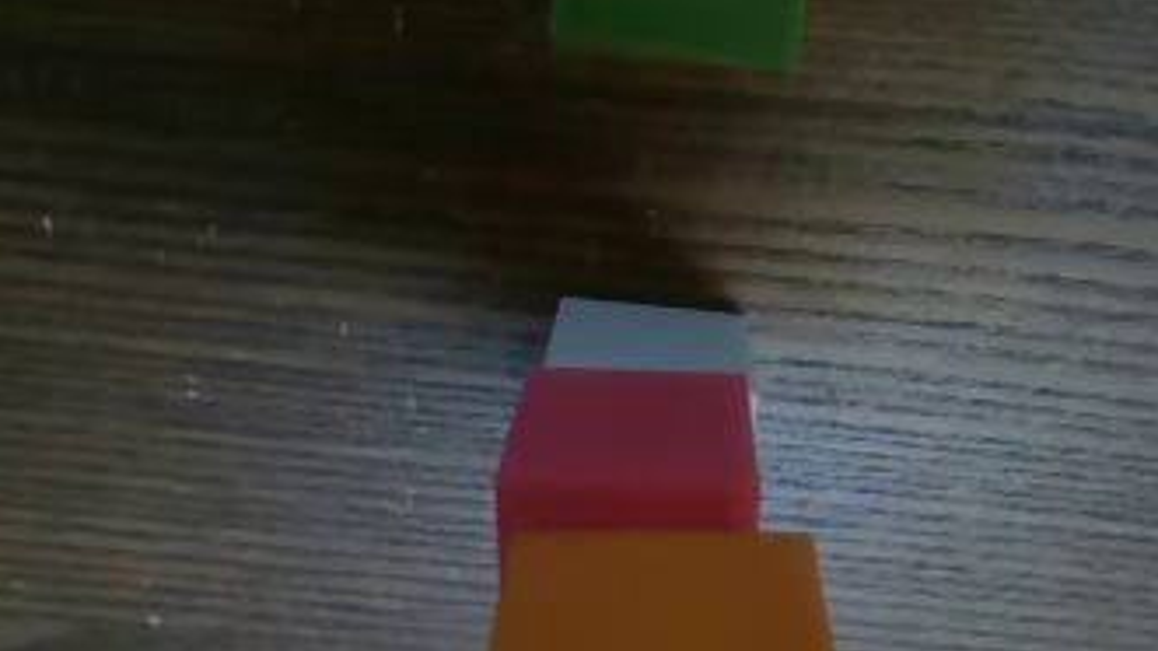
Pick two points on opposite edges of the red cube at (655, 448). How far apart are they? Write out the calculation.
Real size ~ 2.5 cm
Endpoints: (502, 465), (752, 438)
Size in the image = sqrt((752 - 502)**2 + (465 - 438)**2) = 251 px
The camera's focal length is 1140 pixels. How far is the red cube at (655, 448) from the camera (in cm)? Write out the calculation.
Distance from the camera = focal length * real size / size in the image = 1140 * 2.5 / 251 = 11.4 cm
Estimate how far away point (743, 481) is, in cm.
10.9
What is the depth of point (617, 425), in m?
0.12
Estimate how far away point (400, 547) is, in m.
0.17
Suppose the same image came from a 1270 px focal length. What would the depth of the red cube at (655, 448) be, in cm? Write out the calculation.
Distance from the camera = focal length * real size / size in the image = 1270 * 2.5 / 251 = 12.6 cm
